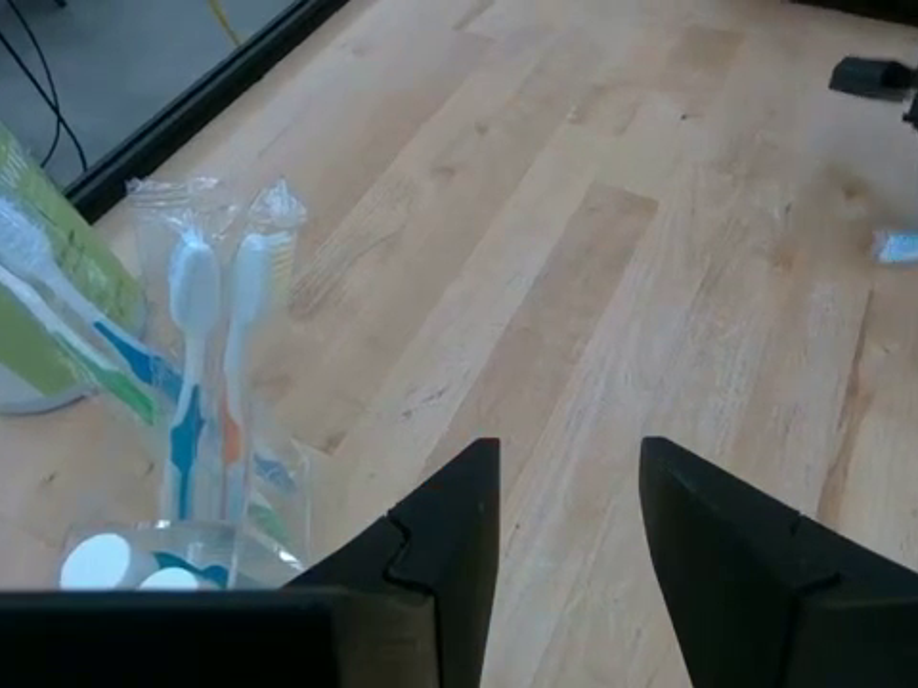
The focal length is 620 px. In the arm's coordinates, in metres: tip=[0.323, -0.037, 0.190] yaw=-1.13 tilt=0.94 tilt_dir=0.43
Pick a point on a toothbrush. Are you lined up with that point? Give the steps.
Toothbrush: pixel (192, 264)
Spot straight below the gripper: (529, 643)
Gap right in the picture ≈ -0.104 m
Gap up in the picture ≈ 0.078 m
Picture right, in the arm's axes = (cos(yaw), sin(yaw)) = (cos(-1.13), sin(-1.13)) = (0.427, -0.904)
Picture up, in the arm's axes = (-sin(yaw), cos(yaw)) = (0.904, 0.427)
Move = gap right · picture right + gap up · picture up = -0.104 · (0.427, -0.904) + 0.078 · (0.904, 0.427) = (0.026, 0.127) m
Target = tip + move = (0.323, -0.037) + (0.026, 0.127) = (0.349, 0.090) m
Length of the move = √(0.026² + 0.127²) = 0.130 m
Lined up (within 0.02 m)? 0.130 ≥ 0.02, so no
